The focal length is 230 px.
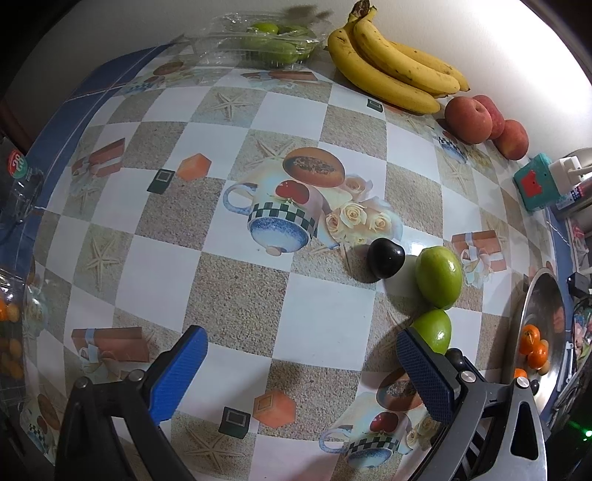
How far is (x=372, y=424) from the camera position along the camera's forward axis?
0.141 m

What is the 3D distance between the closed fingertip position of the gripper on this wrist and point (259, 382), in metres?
0.058

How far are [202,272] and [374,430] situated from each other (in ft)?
0.606

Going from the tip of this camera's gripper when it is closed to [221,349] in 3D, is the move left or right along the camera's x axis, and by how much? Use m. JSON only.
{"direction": "left", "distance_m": 0.055}

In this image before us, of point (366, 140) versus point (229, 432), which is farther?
point (366, 140)

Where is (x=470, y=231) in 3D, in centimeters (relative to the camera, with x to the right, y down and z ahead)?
(18.3, -3.2, 19.3)

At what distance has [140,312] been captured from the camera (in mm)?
140

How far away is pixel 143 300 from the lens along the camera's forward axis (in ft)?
0.468

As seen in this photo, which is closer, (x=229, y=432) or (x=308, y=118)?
(x=229, y=432)

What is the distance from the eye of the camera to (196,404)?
13.0cm

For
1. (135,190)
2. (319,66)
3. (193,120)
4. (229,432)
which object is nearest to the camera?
(229,432)

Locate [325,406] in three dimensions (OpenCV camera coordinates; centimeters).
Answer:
(1.9, 10.8, 14.2)

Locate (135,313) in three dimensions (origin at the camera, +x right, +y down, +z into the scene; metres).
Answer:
(-0.127, 0.041, 0.139)

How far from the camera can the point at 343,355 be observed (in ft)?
0.502

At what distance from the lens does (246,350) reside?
0.478 ft

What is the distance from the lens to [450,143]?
224 millimetres

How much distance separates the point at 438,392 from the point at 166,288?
6.94 inches

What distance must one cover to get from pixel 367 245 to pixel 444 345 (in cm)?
9.8

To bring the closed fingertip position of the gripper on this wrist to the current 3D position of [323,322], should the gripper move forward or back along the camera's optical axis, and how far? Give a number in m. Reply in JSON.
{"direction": "forward", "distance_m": 0.027}

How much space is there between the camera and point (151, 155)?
6.65 inches

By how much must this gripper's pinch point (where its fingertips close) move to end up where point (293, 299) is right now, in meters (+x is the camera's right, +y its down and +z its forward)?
(-0.004, -0.008, 0.028)

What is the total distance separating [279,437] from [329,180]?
0.209 meters

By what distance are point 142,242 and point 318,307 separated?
14.9 centimetres

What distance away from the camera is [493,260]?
0.191 m

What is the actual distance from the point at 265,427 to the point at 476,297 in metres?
0.226

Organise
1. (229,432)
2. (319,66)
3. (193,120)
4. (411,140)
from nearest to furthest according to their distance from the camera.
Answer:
(229,432) → (193,120) → (411,140) → (319,66)

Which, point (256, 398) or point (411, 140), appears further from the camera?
point (411, 140)
